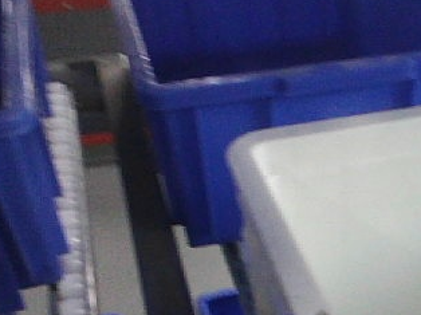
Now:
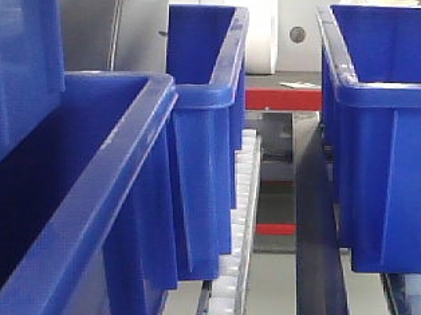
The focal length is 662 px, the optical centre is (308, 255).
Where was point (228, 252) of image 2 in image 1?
[66, 249]
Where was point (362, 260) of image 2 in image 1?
[195, 235]
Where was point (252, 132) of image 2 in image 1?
[61, 84]
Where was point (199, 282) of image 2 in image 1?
[42, 286]
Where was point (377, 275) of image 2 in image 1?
[212, 244]
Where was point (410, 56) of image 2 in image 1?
out of view
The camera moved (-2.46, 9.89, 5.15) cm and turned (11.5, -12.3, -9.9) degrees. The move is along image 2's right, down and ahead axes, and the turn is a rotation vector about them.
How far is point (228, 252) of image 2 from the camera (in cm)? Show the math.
Match in image 1: (66, 249)
Lens distortion: small
With the camera's turn undone = (66, 249) rotated by (-11.5, 12.3, 9.9) degrees = (208, 352)
Parallax in y = 352 − 252 = 100 px
Pixels from centre = 352 − 255 = 97 px
Depth = (focal length × move down − pixels from centre × move ahead) ÷ parallax = (662 × 9.89 − 97 × 5.15) ÷ 100 = (6547.18 − 499.55) ÷ 100 = 6047.63 ÷ 100 = 60.5 cm
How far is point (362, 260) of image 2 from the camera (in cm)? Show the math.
Match in image 1: (195, 235)
Lens distortion: small
With the camera's turn undone = (195, 235) rotated by (-11.5, 12.3, 9.9) degrees = (331, 361)
Parallax in y = 361 − 260 = 101 px
Pixels from centre = 361 − 255 = 106 px
Depth = (focal length × move down − pixels from centre × move ahead) ÷ parallax = (662 × 9.89 − 106 × 5.15) ÷ 101 = (6547.18 − 545.9) ÷ 101 = 6001.28 ÷ 101 = 59.4 cm
